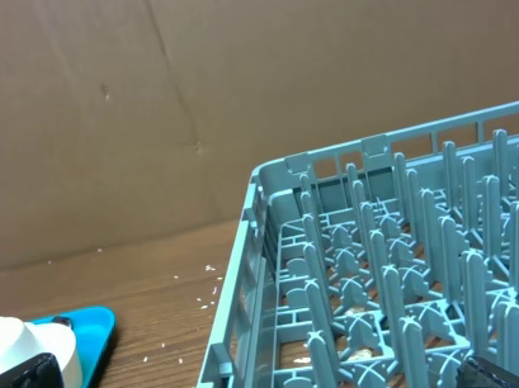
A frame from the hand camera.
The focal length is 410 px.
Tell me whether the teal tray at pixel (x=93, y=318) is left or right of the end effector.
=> left
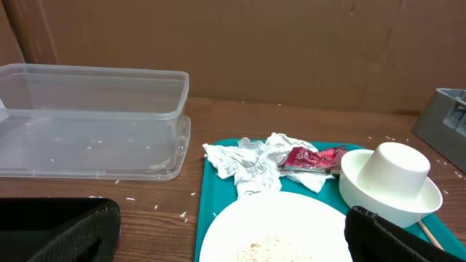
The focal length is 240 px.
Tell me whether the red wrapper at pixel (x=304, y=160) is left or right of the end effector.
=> right
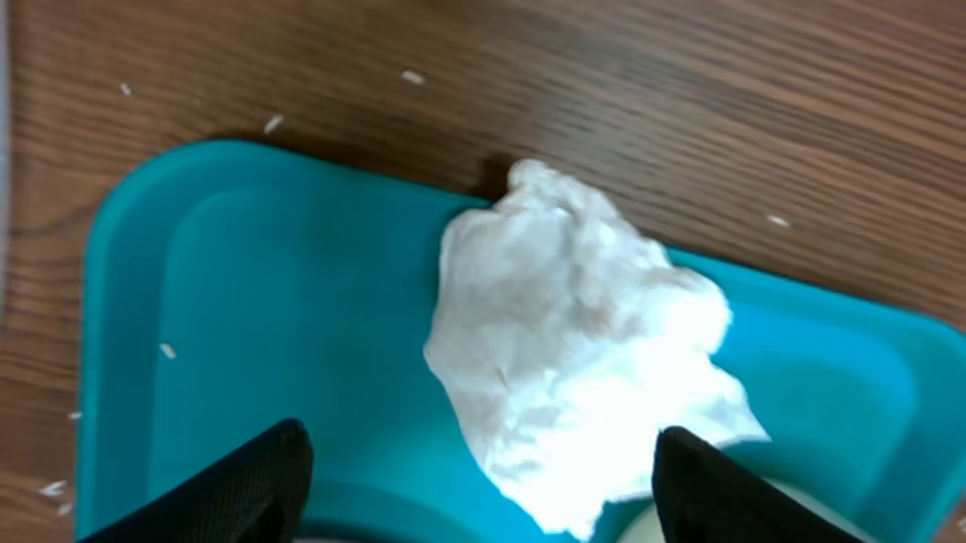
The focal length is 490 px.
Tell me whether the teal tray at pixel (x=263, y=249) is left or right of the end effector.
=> left
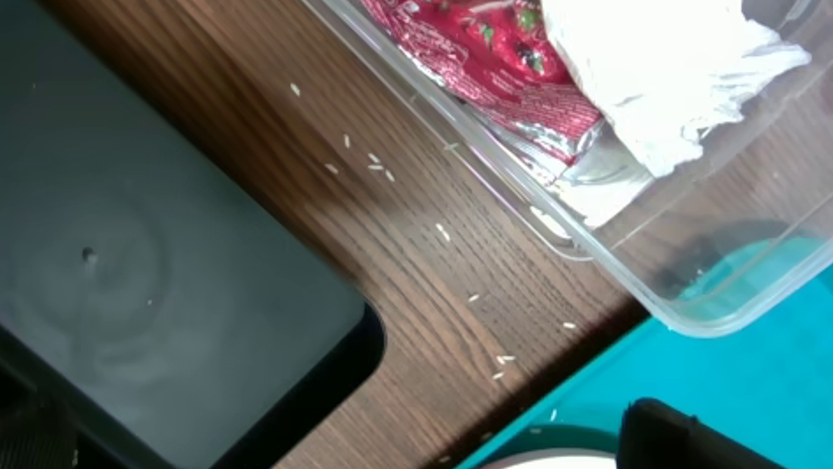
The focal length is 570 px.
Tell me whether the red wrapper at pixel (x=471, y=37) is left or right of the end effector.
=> right
